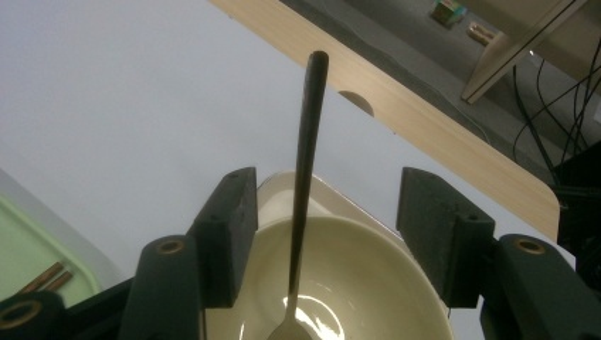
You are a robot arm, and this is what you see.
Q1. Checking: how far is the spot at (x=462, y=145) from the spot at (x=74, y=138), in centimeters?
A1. about 35.9 centimeters

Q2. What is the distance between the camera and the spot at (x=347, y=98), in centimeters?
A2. about 32.8 centimeters

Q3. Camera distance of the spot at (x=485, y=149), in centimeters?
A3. about 34.6 centimeters

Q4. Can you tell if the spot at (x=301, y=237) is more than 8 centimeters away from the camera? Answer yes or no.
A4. yes

